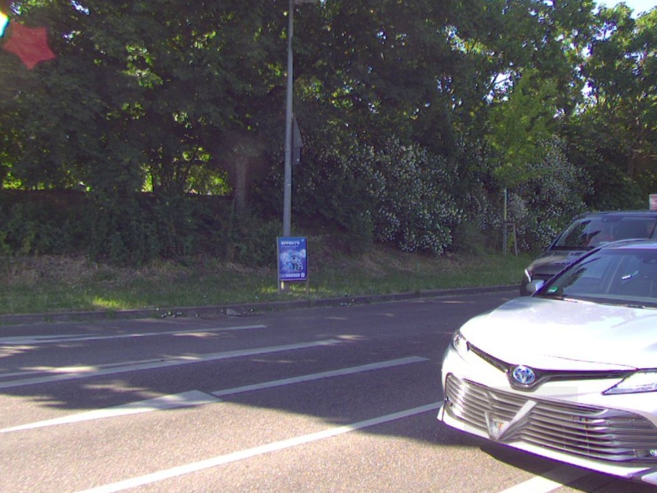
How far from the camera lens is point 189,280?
1411 centimetres

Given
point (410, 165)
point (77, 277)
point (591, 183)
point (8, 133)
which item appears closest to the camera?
point (77, 277)

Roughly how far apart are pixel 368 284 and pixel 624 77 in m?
19.2

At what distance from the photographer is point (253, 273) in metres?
15.4

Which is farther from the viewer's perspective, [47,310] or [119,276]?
[119,276]

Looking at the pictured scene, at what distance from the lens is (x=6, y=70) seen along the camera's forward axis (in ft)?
36.6

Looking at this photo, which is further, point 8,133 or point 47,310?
point 8,133

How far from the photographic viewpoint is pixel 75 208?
15.2m

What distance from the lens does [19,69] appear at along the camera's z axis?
11.2 m

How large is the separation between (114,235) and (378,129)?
37.4 ft

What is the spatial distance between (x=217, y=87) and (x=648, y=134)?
1136 inches

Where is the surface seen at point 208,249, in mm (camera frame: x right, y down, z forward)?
(-2989, 76, 16081)

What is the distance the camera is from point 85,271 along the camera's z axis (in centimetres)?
1331

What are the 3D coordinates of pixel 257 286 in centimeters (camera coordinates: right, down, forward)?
(-156, 84, 1415)

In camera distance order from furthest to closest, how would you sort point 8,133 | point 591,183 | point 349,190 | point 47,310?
point 591,183 → point 349,190 → point 8,133 → point 47,310

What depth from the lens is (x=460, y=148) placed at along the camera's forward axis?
25.3 meters

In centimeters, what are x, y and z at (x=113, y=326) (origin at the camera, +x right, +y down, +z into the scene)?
(-326, 117, 976)

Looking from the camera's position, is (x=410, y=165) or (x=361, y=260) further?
(x=410, y=165)

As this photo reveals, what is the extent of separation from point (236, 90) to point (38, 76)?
4.02 m

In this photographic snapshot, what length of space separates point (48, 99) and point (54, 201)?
12.3 ft

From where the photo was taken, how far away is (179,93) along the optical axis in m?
13.7

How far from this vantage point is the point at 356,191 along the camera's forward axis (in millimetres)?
19931

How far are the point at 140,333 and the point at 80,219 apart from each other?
7042 millimetres
